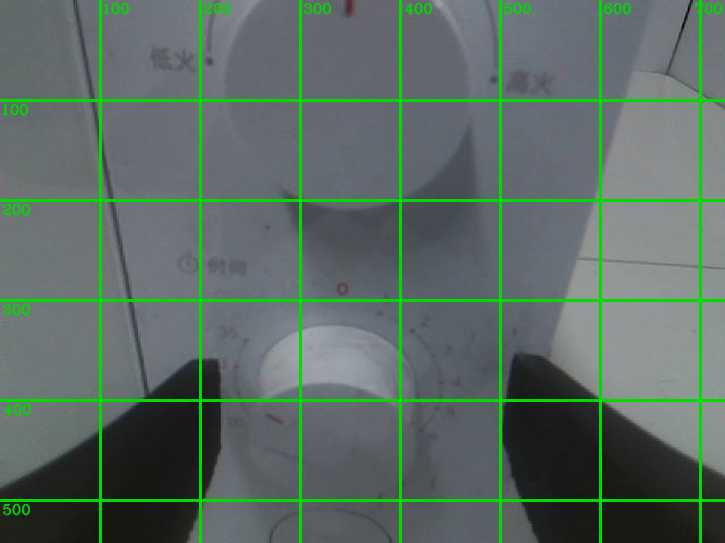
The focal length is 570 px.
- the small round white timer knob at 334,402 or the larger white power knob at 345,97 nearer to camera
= larger white power knob
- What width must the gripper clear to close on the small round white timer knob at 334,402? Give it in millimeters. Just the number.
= 33
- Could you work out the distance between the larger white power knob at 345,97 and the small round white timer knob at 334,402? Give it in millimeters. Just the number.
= 61
